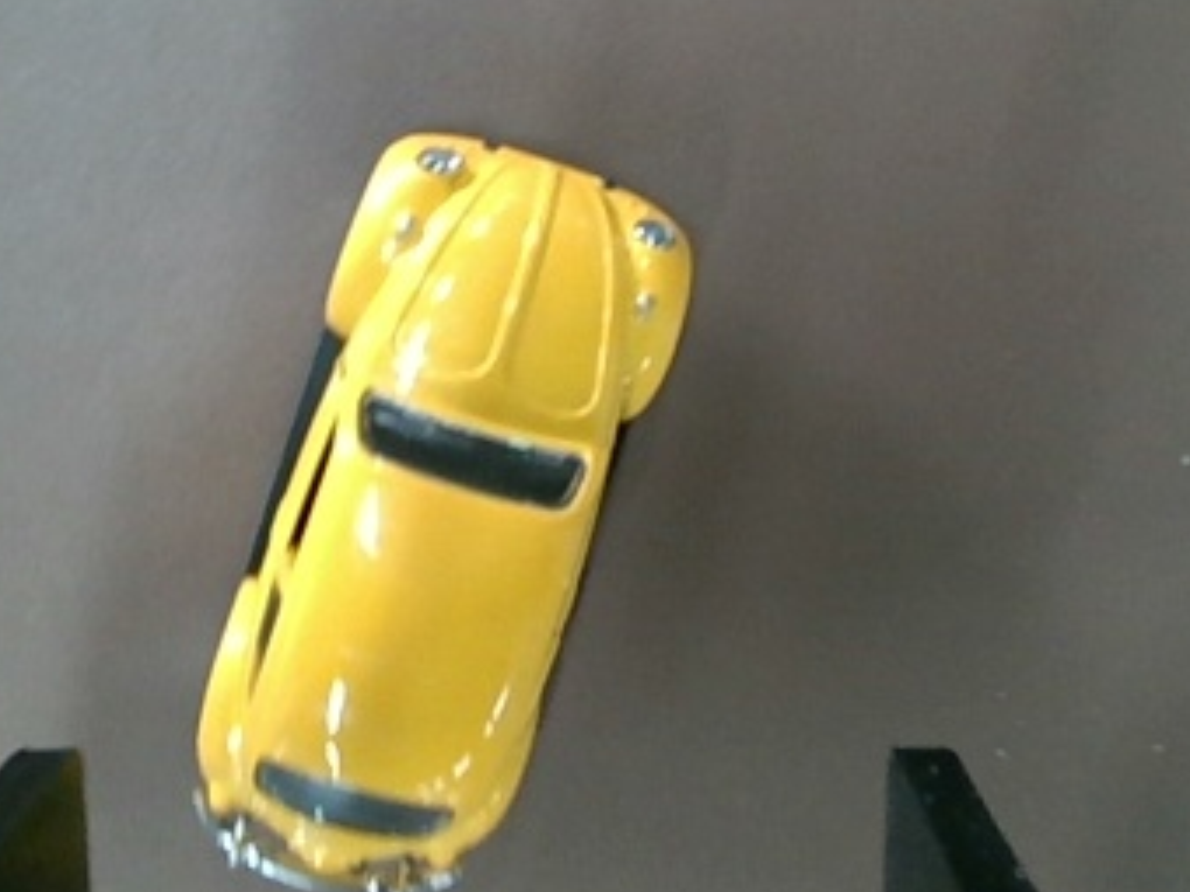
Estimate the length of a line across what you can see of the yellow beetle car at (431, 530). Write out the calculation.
Real size ≈ 10.5 cm
Edges: (312, 887), (554, 164)
Size in pixels = √((554 - 312)² + (887 - 164)²) = 762 px
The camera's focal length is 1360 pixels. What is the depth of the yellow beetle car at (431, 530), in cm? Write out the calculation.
Distance from the camera = focal length · real size / size in pixels = 1360 · 10.5 / 762 = 18.7 cm
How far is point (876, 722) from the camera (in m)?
0.215
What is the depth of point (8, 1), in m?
0.190
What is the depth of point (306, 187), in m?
0.197
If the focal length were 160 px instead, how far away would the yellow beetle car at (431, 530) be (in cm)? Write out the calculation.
Distance from the camera = focal length · real size / size in pixels = 160 · 10.5 / 762 = 2.2 cm
